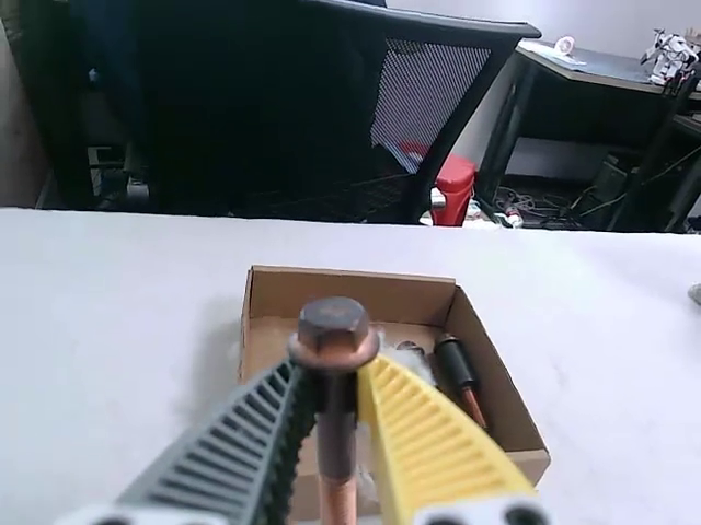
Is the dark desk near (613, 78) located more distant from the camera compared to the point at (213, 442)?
yep

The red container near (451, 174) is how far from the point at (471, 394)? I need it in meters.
1.086 m

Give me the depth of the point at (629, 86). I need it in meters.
1.453 m

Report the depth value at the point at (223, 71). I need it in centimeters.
58.6 cm

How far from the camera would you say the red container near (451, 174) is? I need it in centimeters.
133.8 cm

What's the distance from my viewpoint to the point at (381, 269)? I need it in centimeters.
44.1 cm

